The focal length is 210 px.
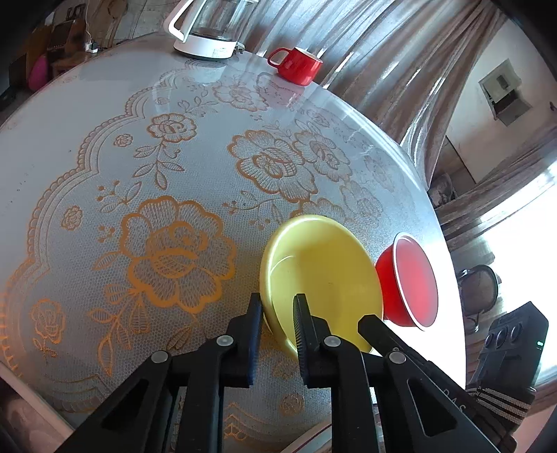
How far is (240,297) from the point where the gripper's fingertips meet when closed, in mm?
36

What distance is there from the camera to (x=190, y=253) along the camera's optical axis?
14.9 cm

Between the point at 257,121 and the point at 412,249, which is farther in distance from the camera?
the point at 257,121

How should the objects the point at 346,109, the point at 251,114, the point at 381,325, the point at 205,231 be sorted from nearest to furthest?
the point at 381,325
the point at 205,231
the point at 251,114
the point at 346,109

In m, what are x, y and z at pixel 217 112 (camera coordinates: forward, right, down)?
(0.233, -0.077, -0.171)

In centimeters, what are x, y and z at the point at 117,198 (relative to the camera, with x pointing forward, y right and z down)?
(13.4, -12.7, -3.6)

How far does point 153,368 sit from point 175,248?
101 millimetres

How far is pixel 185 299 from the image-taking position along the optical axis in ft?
0.437

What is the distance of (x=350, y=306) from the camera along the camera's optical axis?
173mm

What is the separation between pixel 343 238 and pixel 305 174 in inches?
4.54

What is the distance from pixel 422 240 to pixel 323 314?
0.342m

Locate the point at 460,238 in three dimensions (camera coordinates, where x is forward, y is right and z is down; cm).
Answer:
(166.8, 197.0, -5.2)

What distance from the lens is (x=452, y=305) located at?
0.363m

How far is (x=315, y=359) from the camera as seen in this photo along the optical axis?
7.2 cm

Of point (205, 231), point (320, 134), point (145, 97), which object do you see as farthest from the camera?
point (320, 134)

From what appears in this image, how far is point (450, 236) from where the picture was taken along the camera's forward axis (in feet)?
5.779

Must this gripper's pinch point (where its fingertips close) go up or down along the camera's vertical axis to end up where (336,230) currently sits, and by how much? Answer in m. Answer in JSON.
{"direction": "up", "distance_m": 0.046}

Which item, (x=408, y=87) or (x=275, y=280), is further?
(x=408, y=87)

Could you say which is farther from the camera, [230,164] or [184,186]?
[230,164]

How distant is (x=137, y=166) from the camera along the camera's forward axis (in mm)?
152

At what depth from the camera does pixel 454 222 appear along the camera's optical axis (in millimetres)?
1709

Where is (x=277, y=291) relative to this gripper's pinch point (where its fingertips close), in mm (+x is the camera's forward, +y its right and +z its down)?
(31, 1, 2)

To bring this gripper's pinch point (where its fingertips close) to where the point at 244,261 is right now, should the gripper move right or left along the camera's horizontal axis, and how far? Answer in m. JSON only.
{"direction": "left", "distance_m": 0.025}

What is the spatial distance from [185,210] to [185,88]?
0.704 ft

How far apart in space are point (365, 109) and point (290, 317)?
5.637 feet

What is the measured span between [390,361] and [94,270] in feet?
0.572

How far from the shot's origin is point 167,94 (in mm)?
206
